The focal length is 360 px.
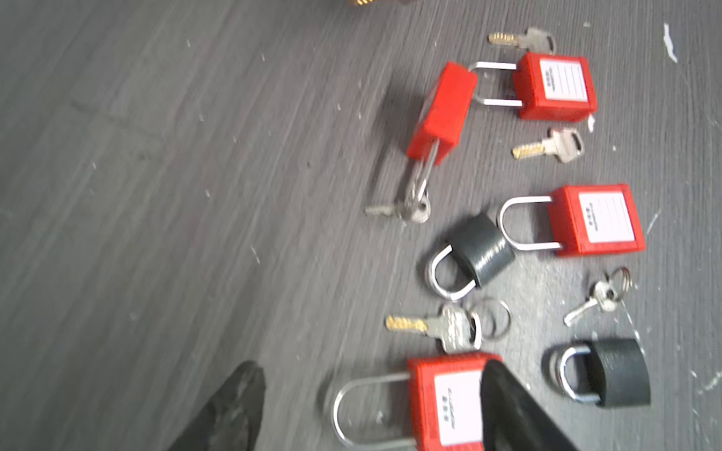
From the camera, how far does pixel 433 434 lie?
0.178 m

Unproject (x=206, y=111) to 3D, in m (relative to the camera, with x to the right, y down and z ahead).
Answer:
(-0.093, -0.066, 0.214)

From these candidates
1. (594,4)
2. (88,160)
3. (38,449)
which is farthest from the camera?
(594,4)

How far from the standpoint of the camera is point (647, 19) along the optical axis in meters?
0.274

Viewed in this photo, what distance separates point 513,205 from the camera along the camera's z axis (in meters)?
0.228

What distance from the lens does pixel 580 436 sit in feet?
0.681

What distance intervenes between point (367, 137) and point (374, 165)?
18 mm

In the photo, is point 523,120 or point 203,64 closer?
point 203,64

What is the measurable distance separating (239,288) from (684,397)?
0.858 ft

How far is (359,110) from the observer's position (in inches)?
8.92

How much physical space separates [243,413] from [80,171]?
0.182m

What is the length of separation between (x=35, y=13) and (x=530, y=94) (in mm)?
316

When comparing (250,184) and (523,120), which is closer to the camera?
(250,184)

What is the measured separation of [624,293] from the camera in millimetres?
209

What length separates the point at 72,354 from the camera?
0.184m

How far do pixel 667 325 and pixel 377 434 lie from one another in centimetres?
18.6

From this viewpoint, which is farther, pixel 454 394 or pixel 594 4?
pixel 594 4

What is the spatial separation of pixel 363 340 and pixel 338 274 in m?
0.035

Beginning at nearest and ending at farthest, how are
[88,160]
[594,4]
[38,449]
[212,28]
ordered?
[38,449]
[88,160]
[212,28]
[594,4]

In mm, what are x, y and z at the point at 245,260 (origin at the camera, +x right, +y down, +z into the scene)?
(-63, 16, 202)

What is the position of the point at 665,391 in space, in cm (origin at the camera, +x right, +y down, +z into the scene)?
(17.7, 8.9, 21.8)

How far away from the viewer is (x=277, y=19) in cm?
23.1

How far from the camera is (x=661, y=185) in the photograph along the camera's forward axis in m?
0.245
